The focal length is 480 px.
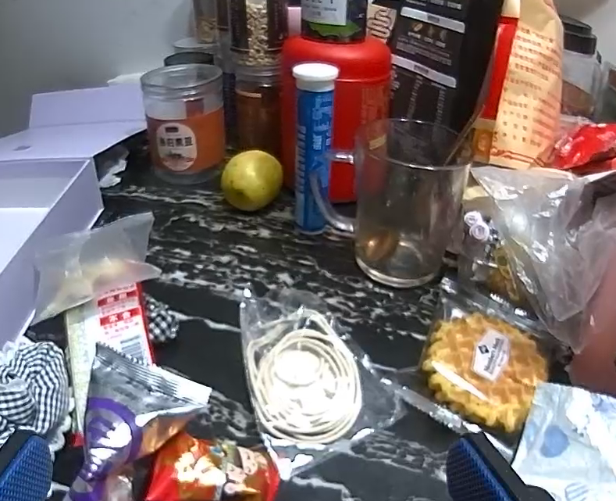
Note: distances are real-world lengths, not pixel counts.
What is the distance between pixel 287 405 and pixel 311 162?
198mm

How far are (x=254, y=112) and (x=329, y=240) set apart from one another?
0.516ft

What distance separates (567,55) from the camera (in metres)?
0.431

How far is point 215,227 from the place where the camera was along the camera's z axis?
430mm

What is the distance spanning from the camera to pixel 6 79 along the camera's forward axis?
2.340 ft

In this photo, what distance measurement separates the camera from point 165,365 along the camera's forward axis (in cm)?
30.2

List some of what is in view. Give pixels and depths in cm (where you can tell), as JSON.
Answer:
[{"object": "round bagged waffle", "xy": [482, 376], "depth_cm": 27.0}, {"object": "cloth", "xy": [2, 407], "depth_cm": 19.7}, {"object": "glass mug", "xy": [404, 212]}, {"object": "clear pouch", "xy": [307, 384]}, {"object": "smooth yellow-green fruit", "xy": [252, 180], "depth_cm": 42.2}, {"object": "red wrapped sweet", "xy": [213, 474], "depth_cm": 20.8}]

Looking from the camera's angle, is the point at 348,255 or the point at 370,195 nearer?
the point at 370,195

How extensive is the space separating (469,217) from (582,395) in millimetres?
142

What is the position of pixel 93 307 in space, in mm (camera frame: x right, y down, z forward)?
(-142, 37, 295)

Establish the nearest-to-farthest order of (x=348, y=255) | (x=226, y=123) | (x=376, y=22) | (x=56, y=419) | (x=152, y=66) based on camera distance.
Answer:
1. (x=56, y=419)
2. (x=348, y=255)
3. (x=376, y=22)
4. (x=226, y=123)
5. (x=152, y=66)

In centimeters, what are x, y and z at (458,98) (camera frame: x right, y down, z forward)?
(12.9, -12.9, 38.0)

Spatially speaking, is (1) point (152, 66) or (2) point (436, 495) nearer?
(2) point (436, 495)

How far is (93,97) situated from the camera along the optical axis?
0.615m

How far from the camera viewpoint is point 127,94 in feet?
2.023

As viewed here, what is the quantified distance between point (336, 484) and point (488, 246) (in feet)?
0.609

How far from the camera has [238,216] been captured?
1.459ft

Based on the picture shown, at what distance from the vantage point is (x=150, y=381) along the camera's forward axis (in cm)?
21.9
